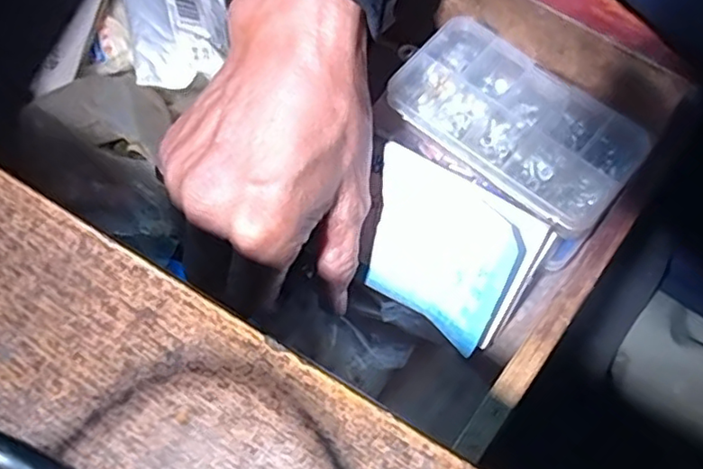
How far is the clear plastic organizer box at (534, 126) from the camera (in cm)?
31.6
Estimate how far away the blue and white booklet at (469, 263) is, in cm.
30.3
